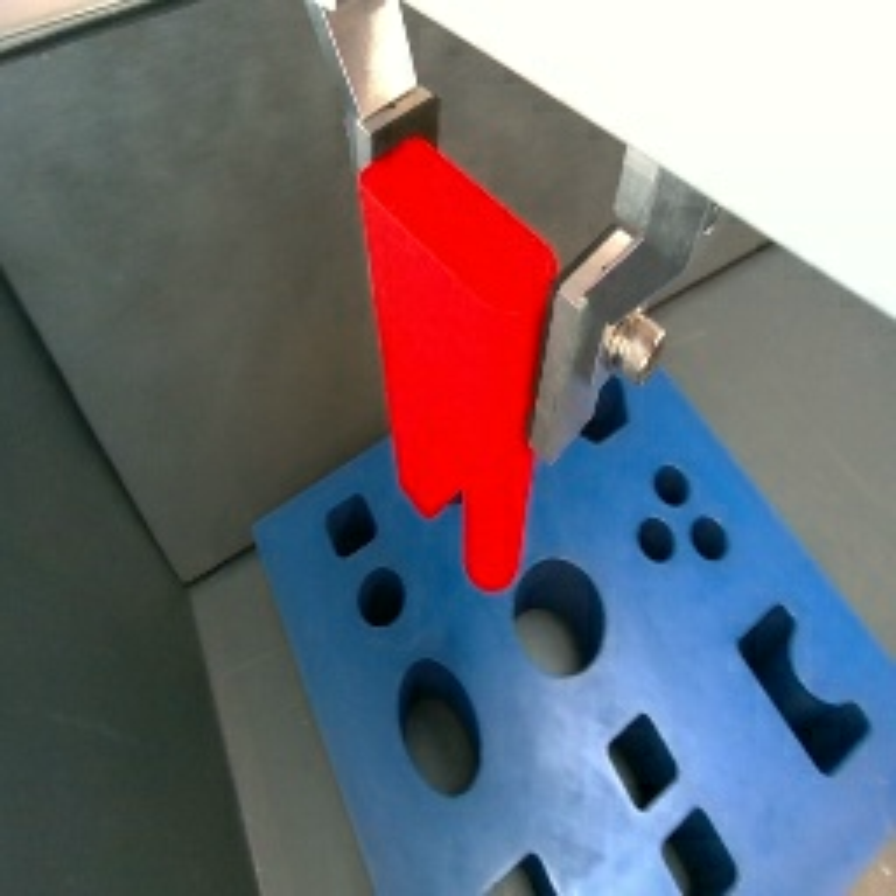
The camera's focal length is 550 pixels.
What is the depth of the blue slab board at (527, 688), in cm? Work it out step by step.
Actual size ≈ 24.1 cm
Edges: (326, 740), (845, 607)
Size in the image = √((845 − 326)² + (740 − 607)²) = 536 px
Depth = focal length × actual size ÷ size in the image = 550 × 24.1 ÷ 536 = 24.7 cm
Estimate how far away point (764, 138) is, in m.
0.06
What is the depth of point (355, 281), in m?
0.32
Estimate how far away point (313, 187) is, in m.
0.30
